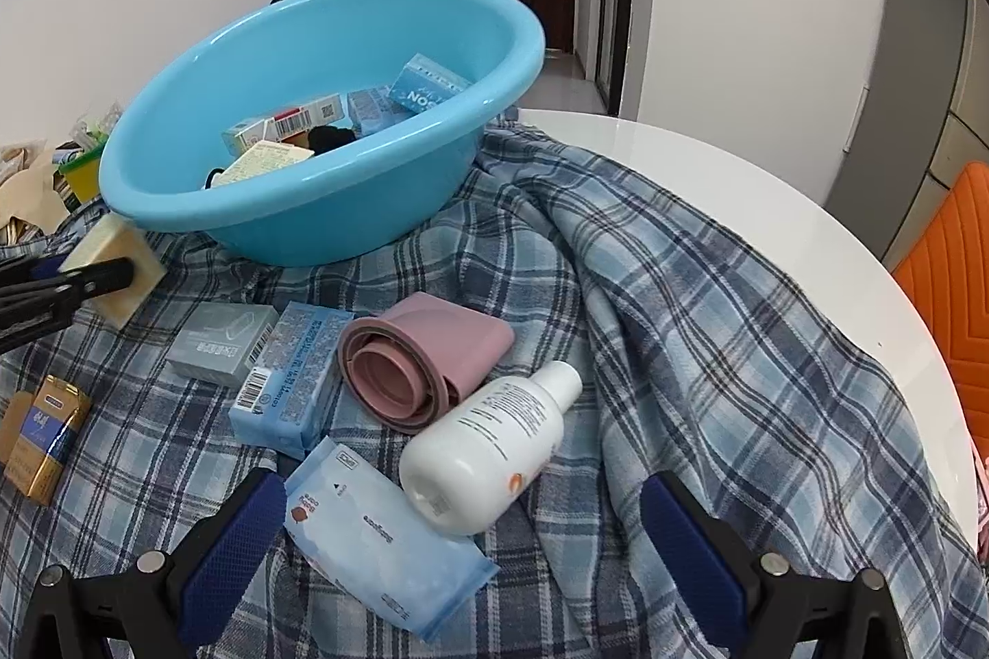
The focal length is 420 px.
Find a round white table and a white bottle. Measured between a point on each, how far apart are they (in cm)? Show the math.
Round white table: at (701, 159), depth ~ 35.7 cm
White bottle: at (497, 440), depth ~ 13.1 cm
Difference in the image plane ~ 33.4 cm
Depth difference = 35.7 - 13.1 = 22.6 cm
Distance = sqrt(difference in the image plane**2 + depth difference**2) = sqrt(33.4**2 + 22.6**2) = 40.3 cm
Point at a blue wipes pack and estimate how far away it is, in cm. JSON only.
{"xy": [373, 536], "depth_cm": 14.4}
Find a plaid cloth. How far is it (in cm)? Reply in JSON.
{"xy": [701, 330], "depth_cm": 19.8}
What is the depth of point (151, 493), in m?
0.171
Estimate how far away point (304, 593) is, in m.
0.146
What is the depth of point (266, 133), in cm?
25.5
